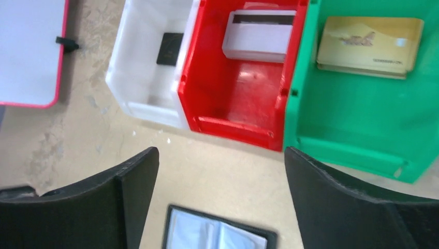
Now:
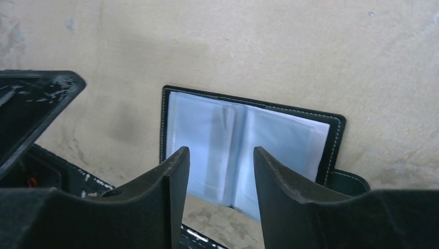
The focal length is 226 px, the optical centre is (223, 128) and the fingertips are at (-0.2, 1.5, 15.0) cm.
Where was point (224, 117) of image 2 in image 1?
[207, 230]
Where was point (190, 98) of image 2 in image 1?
[185, 216]
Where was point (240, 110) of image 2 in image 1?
[216, 225]
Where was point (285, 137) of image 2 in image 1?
[241, 246]
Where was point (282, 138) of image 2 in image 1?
[239, 247]
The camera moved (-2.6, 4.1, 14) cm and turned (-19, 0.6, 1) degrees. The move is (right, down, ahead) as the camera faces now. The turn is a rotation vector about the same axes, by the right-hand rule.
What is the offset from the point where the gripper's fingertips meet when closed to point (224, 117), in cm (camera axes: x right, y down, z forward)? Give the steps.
Match in image 1: (207, 230)
Lens distortion: small
With the camera's turn undone = (207, 230) rotated by (19, -0.6, -1) degrees = (207, 149)
Shift in y = 149 - 117 = 32 px
Pixels from centre = 149 - 128 = 21 px
Depth = (focal length * move down - pixels from centre * move ahead) / shift = (226 * 4.1 - 21 * 14) / 32 = (926.6 - 294) / 32 = 632.6 / 32 = 19.8 cm
Right of the camera = (x - centre x) * depth / focal length = (224 - 223) * 19.8 / 226 = 0.1 cm
Down from the camera = (y - centre y) * depth / focal length = (117 - 128) * 19.8 / 226 = -1.0 cm
Offset = (right, down, depth) - fingertips = (0.1, -1.0, 19.8) - (-0.2, 1.5, 15.0) = (0.3, -2.5, 4.8) cm
Would closing now pinch that exact spot? no
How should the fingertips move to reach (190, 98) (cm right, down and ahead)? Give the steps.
Match in image 1: (185, 216)
Lens distortion: small
With the camera's turn undone = (185, 216) rotated by (19, -0.6, -1) degrees = (186, 138)
Shift in y = 138 - 98 = 40 px
Pixels from centre = 138 - 128 = 10 px
Depth = (focal length * move down - pixels from centre * move ahead) / shift = (226 * 4.1 - 10 * 14) / 40 = (926.6 - 140) / 40 = 786.6 / 40 = 19.7 cm
Right of the camera = (x - centre x) * depth / focal length = (190 - 223) * 19.7 / 226 = -2.9 cm
Down from the camera = (y - centre y) * depth / focal length = (98 - 128) * 19.7 / 226 = -2.6 cm
Offset = (right, down, depth) - fingertips = (-2.9, -2.6, 19.7) - (-0.2, 1.5, 15.0) = (-2.7, -4.1, 4.7) cm
Would closing now pinch that exact spot? no
